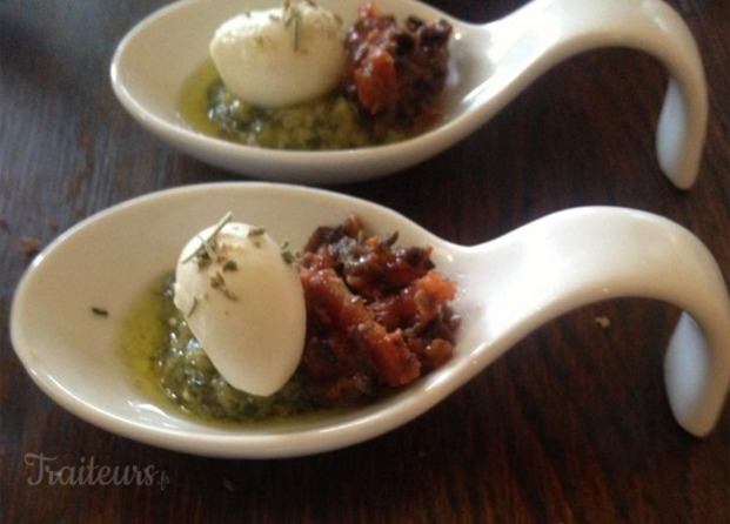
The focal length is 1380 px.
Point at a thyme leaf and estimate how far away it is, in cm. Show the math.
Pixel: (209, 241)
Endpoints: (185, 262), (232, 213)
Size in pixels = √((232 − 185)² + (262 − 213)²) = 68 px
Actual size ≈ 1.2 cm
Depth = focal length × actual size ÷ size in pixels = 1380 × 1.2 ÷ 68 = 24.4 cm
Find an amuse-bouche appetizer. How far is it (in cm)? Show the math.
Pixel: (294, 323)
Endpoints: (134, 349), (449, 304)
Size in pixels = √((449 − 134)² + (349 − 304)²) = 318 px
Actual size ≈ 5.5 cm
Depth = focal length × actual size ÷ size in pixels = 1380 × 5.5 ÷ 318 = 23.9 cm
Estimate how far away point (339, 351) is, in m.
0.235
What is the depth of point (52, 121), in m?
0.301
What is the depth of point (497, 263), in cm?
24.6
